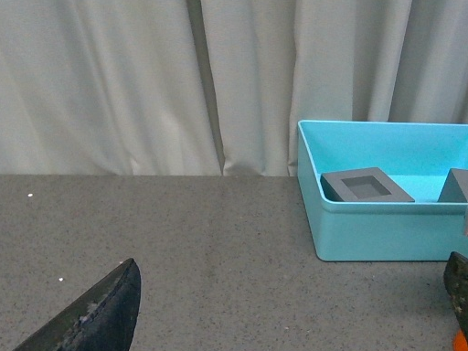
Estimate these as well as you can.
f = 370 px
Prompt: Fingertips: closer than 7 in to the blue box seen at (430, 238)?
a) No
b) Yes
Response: a

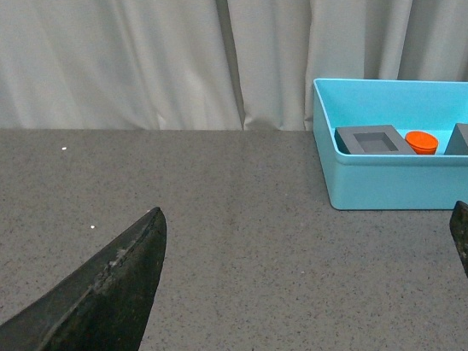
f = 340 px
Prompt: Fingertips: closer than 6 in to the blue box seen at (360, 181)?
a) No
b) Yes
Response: a

